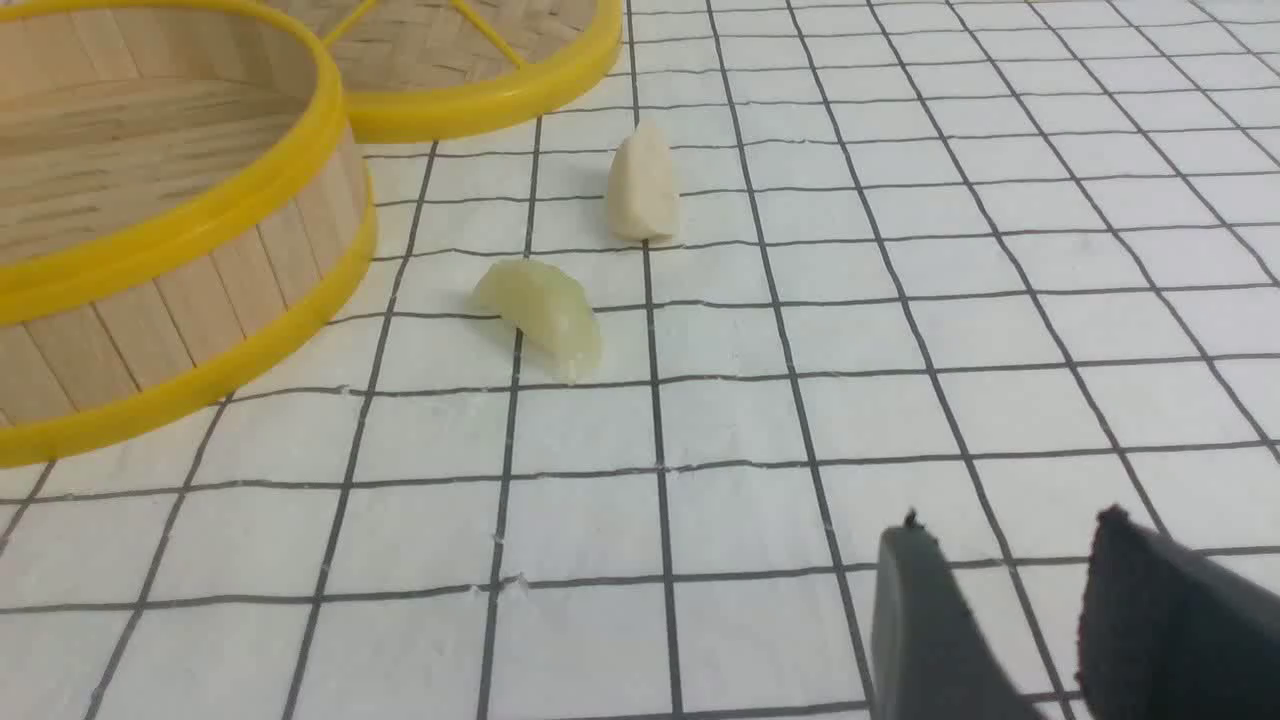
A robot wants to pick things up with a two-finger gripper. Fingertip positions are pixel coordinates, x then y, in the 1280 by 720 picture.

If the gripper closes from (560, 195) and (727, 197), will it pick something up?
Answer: Yes

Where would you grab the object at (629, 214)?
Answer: [[585, 196], [703, 199]]

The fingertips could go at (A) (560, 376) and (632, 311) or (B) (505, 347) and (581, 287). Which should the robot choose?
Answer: B

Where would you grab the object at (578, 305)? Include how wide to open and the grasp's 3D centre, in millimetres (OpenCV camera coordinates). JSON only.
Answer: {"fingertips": [[494, 341], [589, 284]], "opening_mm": 46, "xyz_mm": [-43, -24, 334]}

